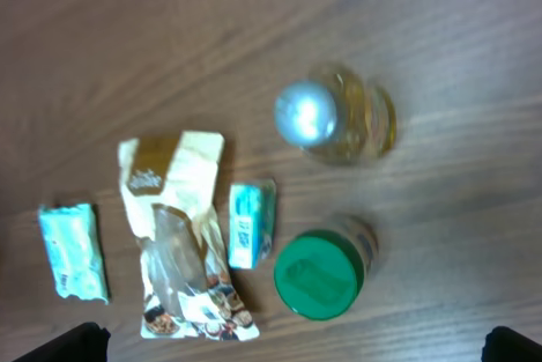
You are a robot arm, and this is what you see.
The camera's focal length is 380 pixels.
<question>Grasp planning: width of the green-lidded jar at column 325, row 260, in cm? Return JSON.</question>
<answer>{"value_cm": 6.2}</answer>
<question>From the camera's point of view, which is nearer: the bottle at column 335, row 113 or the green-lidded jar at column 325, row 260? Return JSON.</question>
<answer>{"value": "bottle"}</answer>
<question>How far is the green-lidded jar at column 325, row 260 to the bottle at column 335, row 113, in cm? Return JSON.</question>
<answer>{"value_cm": 12.7}</answer>
